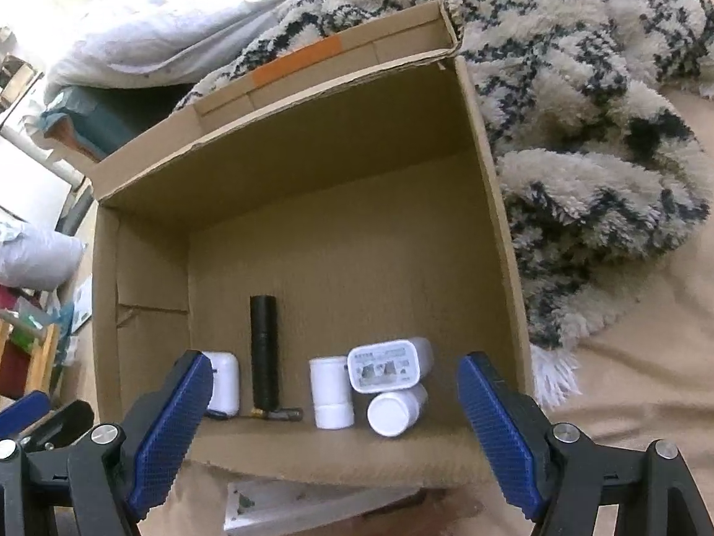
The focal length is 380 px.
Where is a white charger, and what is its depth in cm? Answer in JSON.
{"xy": [386, 365], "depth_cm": 20.5}
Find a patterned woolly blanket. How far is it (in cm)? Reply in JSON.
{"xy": [575, 75], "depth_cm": 18.6}
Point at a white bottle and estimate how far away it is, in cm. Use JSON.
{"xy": [331, 391], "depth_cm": 23.5}
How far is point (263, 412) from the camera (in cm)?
27.2
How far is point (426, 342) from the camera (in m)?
0.226
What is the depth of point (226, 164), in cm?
24.0
